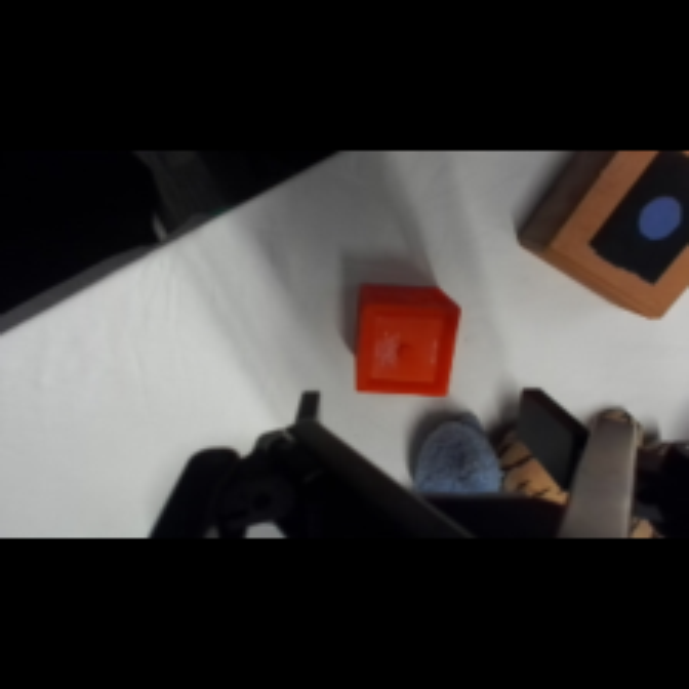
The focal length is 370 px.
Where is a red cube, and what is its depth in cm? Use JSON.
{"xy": [407, 339], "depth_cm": 21.6}
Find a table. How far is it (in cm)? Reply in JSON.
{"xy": [186, 370], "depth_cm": 27.7}
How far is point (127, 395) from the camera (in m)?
0.285
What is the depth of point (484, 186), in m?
0.234
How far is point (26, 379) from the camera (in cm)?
28.2
